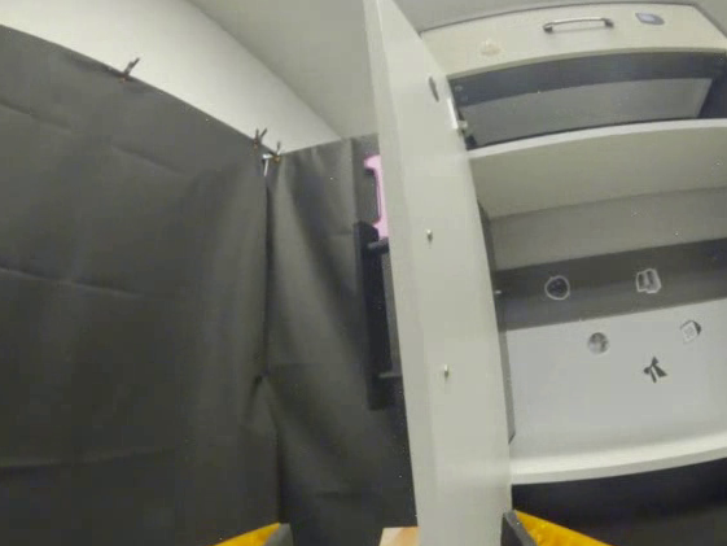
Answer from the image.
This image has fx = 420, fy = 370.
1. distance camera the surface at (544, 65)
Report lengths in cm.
It's about 53.7 cm away.
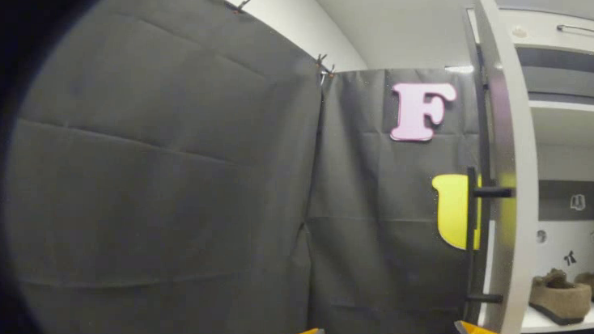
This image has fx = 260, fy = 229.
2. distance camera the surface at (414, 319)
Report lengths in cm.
It's about 79.5 cm away.
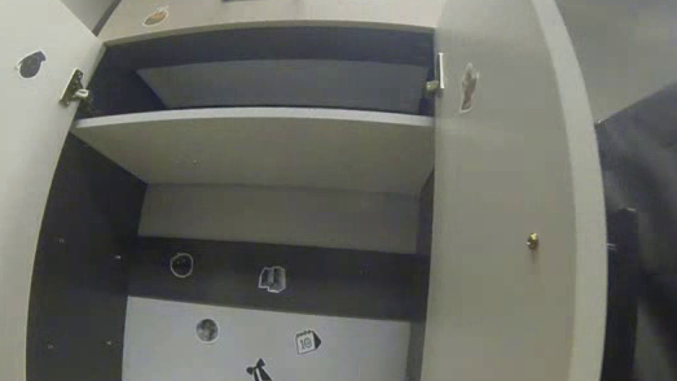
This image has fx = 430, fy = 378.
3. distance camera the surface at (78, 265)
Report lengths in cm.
It's about 50.6 cm away.
